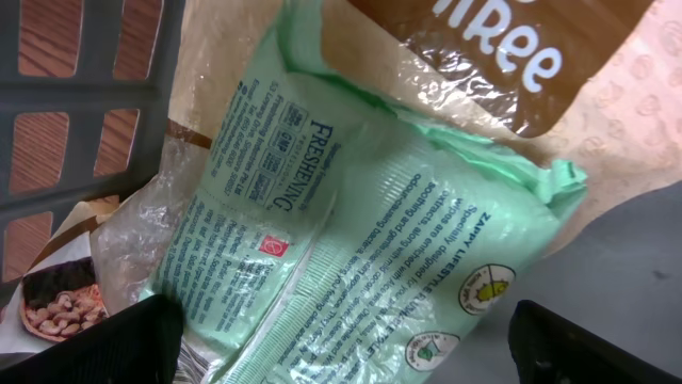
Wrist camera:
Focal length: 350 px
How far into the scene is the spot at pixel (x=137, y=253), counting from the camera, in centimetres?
10.6 centimetres.
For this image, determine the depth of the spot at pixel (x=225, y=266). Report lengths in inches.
3.0 inches.
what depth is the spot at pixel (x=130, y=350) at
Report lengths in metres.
0.077 metres.
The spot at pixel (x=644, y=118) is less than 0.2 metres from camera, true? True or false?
True.
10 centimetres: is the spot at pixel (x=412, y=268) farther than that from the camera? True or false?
False.
